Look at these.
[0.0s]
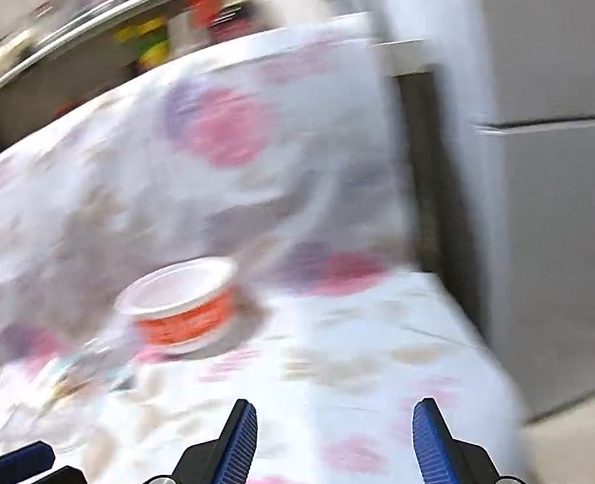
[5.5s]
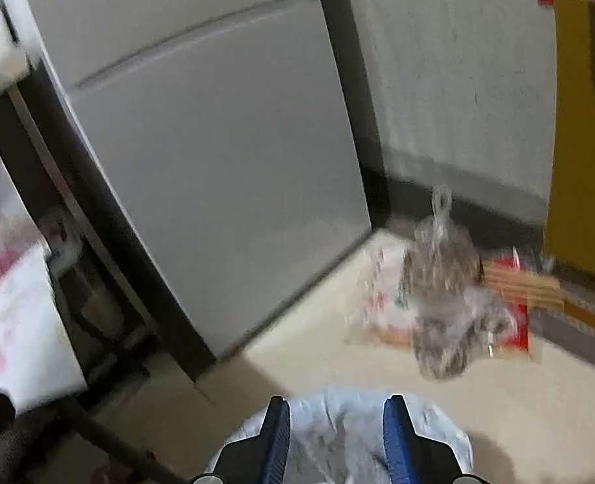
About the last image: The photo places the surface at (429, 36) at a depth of 26.0 in.
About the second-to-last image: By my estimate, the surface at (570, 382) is 24.8 in from the camera.
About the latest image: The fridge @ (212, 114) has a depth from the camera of 24.8 in.
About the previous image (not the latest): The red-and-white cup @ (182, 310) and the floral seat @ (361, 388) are 8.2 in apart.
